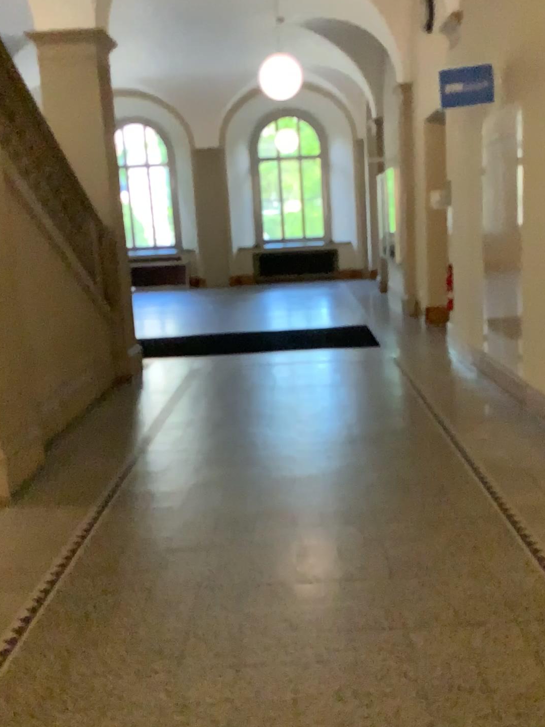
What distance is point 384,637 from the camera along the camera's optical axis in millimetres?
2810

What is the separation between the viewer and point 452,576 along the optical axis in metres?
3.22

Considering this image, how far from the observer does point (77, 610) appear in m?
3.16

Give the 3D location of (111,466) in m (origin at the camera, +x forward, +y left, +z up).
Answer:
(5.04, 1.01, -0.64)

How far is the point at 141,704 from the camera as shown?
252 cm

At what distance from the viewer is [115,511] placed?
4238mm

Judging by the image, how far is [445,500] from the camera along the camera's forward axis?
4.04 meters

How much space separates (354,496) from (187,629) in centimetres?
146

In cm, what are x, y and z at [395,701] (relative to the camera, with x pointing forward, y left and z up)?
(244, -38, -104)

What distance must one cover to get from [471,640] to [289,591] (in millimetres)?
768

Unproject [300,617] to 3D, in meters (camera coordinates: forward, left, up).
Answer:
(2.98, -0.11, -0.95)

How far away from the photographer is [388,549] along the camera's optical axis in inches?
138

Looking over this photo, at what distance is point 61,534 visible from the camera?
396cm

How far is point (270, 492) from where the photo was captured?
4341mm
